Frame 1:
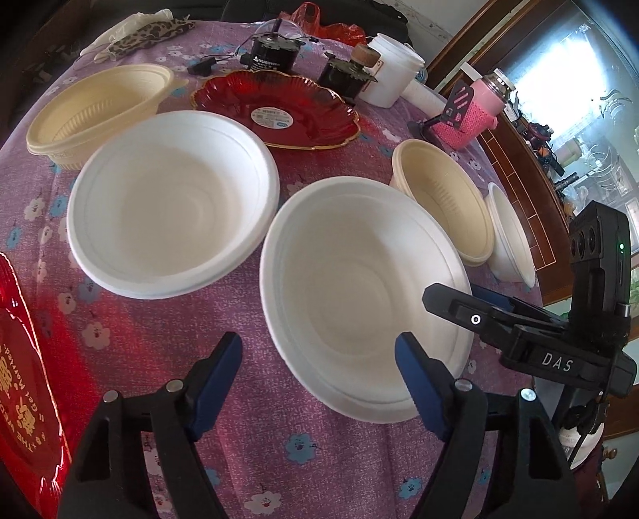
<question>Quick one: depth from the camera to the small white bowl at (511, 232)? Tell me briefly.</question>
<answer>The depth is 11.6 inches.</answer>
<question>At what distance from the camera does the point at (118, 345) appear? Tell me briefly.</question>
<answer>Close to 4.2 inches.</answer>
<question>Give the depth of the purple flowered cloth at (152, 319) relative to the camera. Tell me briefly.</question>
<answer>Depth: 4.8 inches.</answer>
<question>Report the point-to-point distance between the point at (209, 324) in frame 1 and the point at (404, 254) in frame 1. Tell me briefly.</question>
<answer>5.9 inches</answer>
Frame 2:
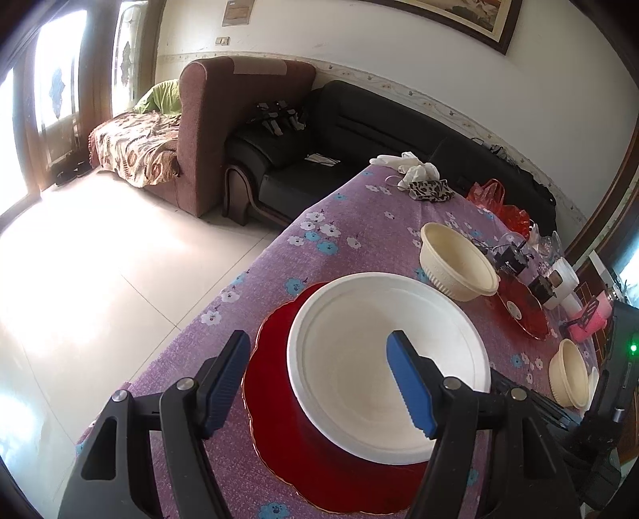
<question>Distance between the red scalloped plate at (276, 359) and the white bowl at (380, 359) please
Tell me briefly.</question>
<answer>Just about 3.2 inches.</answer>
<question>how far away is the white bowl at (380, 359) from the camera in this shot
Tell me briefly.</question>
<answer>Somewhere near 7.2 inches.</answer>
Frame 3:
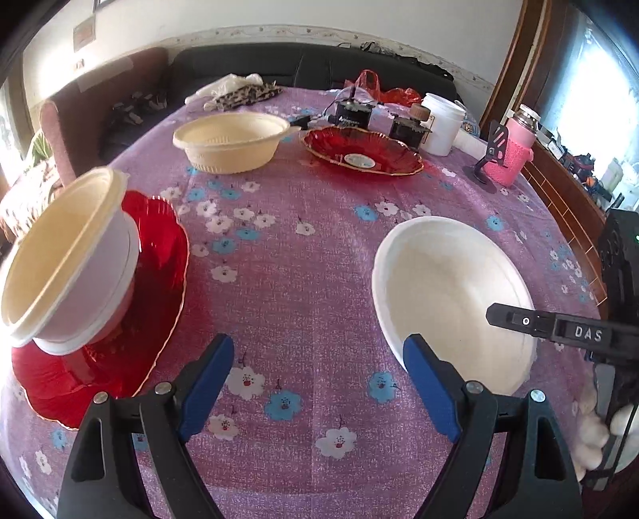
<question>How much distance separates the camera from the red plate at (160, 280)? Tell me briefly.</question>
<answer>About 6.6 inches from the camera.</answer>
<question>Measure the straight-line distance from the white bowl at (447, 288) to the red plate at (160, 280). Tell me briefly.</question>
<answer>Approximately 9.8 inches.</answer>
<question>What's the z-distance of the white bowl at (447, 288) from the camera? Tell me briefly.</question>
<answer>Maybe 8.0 inches.</answer>
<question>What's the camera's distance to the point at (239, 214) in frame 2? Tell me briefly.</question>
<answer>It's about 53.4 inches away.</answer>
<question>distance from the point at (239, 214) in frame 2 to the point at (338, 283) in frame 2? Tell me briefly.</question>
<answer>Close to 51.4 inches.</answer>
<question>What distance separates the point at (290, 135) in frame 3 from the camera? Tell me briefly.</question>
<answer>Close to 13.7 inches.</answer>
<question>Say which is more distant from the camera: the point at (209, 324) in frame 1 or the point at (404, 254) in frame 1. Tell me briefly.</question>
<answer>The point at (404, 254) in frame 1 lies farther out.</answer>
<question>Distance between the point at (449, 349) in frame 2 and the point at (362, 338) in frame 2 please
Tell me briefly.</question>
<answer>Estimated: 3.0 inches.</answer>
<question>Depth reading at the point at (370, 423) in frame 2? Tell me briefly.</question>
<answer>About 5.8 inches.</answer>
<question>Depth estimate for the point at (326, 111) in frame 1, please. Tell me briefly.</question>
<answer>It's roughly 9.1 inches from the lens.</answer>
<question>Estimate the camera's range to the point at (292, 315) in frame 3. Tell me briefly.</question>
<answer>The depth is 7.1 inches.</answer>
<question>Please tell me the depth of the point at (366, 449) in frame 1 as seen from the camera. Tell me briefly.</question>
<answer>About 5.6 inches.</answer>
